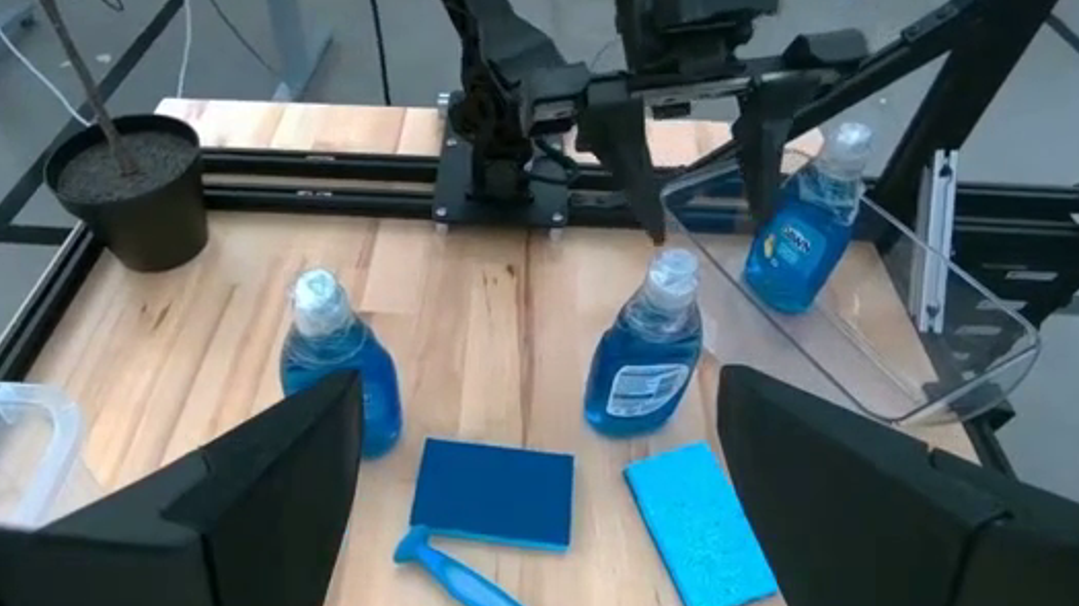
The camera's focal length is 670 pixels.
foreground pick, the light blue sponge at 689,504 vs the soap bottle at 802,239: the light blue sponge
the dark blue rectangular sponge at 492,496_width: 6 centimetres
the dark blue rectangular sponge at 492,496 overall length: 10 centimetres
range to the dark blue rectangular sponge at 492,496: 44 centimetres
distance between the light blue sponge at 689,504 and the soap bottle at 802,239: 23 centimetres
